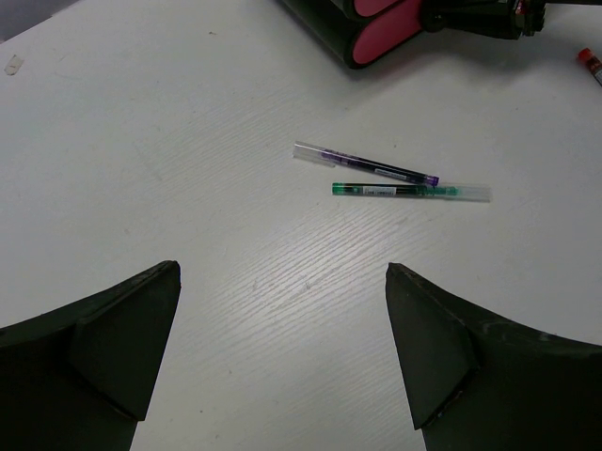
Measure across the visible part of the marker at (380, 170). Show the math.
Physical span ≈ 13.9 cm
Opposite edges: (294, 148), (435, 185)
Span in the image = sqrt((435 - 294)^2 + (185 - 148)^2) = 146 px
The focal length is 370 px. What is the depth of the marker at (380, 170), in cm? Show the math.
Depth = focal length * physical span / span in the image = 370 * 13.9 / 146 = 35.2 cm
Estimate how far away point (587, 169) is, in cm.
32.7
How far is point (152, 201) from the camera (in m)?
0.377
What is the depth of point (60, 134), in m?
0.423
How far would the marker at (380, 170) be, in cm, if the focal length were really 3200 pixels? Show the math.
Depth = focal length * physical span / span in the image = 3200 * 13.9 / 146 = 304.7 cm
